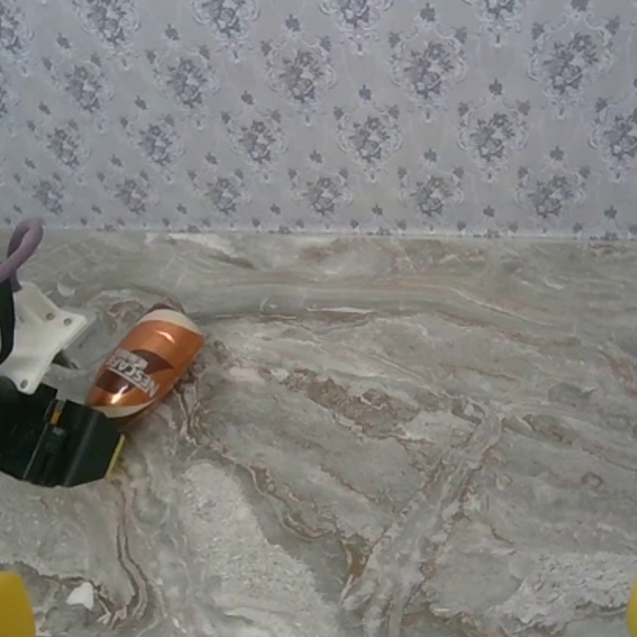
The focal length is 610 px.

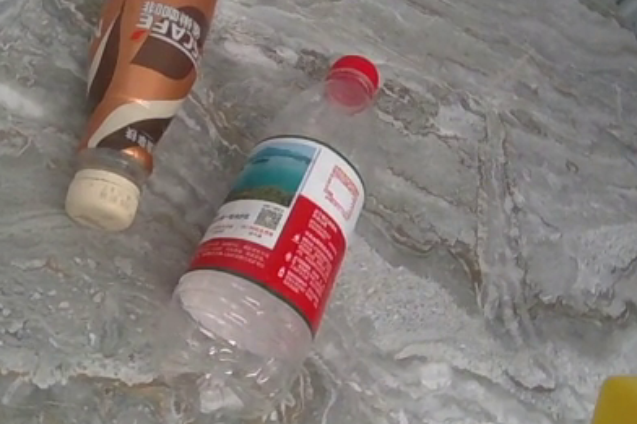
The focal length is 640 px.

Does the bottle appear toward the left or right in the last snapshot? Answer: left
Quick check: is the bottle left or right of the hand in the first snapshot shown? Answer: left
